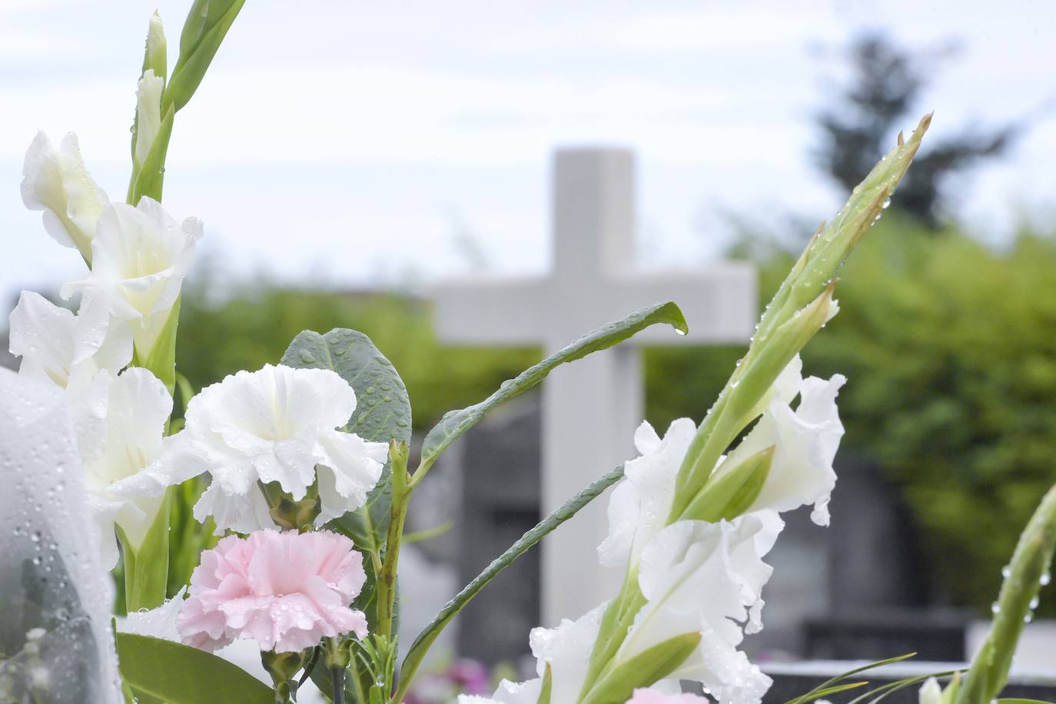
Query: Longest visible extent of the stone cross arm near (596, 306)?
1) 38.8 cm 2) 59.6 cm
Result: 2) 59.6 cm
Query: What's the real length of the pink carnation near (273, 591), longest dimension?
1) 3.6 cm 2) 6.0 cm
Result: 2) 6.0 cm
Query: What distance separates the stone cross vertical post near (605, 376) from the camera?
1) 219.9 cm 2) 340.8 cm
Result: 2) 340.8 cm
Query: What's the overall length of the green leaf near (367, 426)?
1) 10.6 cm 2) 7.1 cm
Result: 1) 10.6 cm
